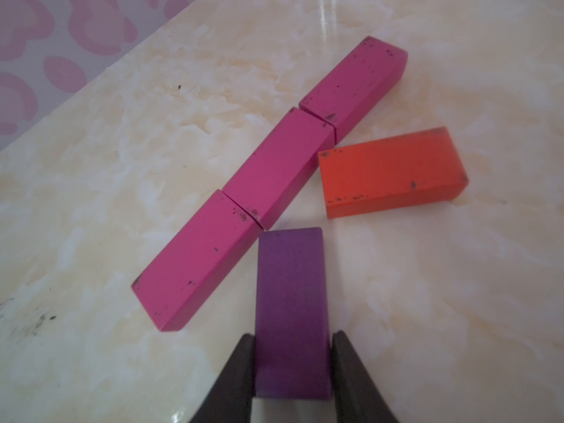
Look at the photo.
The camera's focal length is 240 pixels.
(1) Camera-wise, the purple block located at [290, 293] or the spot at pixel [183, 349], which is closer?
Solution: purple block located at [290, 293]
(2) The spot at pixel [395, 350] — depth in m? Roughly is fine.
Solution: 0.09
(3) Kindly provide the distance between the purple block located at [290, 293] and the magenta blocks located at [269, 175]. (Unit: m) Roughly is fine.
Solution: 0.06
(4) How far from the camera would you say the magenta blocks located at [269, 175] is in m? Roughly is fine.
Solution: 0.12
(5) So how far away from us is the spot at pixel [42, 348] in this picture in m? Roughly is fine.
Solution: 0.13
